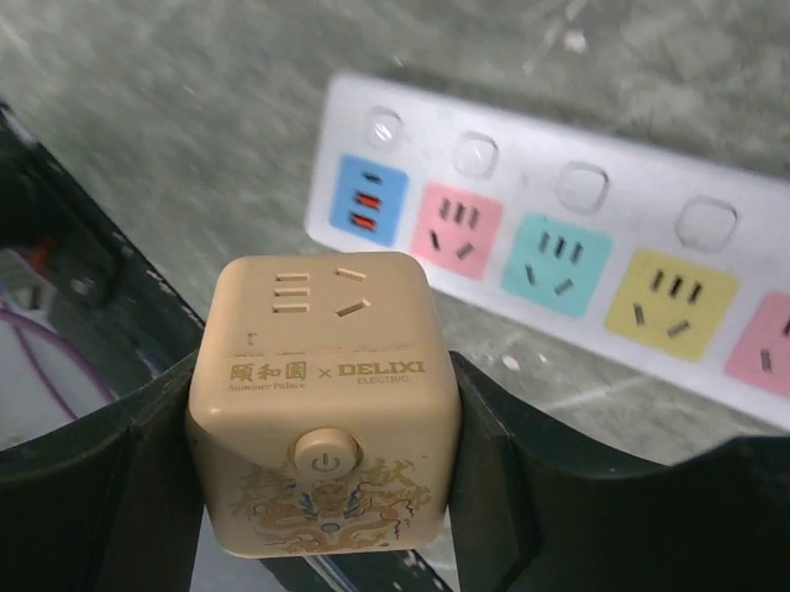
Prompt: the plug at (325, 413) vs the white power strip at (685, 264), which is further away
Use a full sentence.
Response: Between the plug at (325, 413) and the white power strip at (685, 264), the one lying at greater depth is the white power strip.

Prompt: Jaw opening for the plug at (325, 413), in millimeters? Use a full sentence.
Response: The real width of the plug at (325, 413) is roughly 53mm.

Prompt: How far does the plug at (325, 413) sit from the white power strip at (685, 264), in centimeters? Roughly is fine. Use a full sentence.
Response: The direct distance between the white power strip at (685, 264) and the plug at (325, 413) works out to 15cm.

